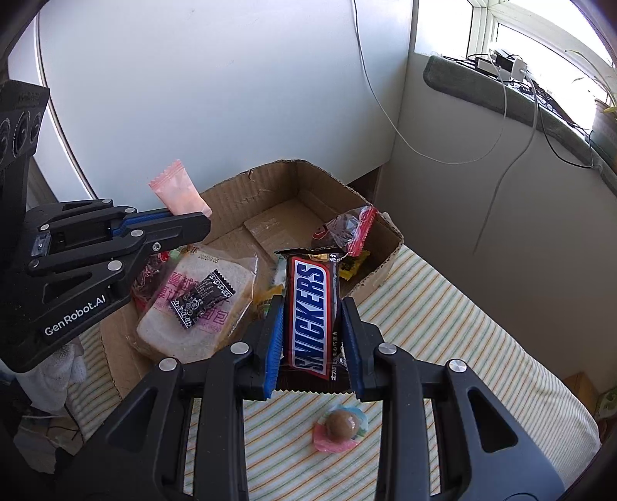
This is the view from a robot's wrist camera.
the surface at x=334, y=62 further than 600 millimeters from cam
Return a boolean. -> false
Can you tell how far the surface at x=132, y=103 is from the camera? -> 160 millimeters
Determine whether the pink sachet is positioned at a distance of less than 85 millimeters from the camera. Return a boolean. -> false
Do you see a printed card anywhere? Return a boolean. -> false
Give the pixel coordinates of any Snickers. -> x=313, y=312
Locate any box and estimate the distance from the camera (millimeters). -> x=380, y=227, 201 millimeters
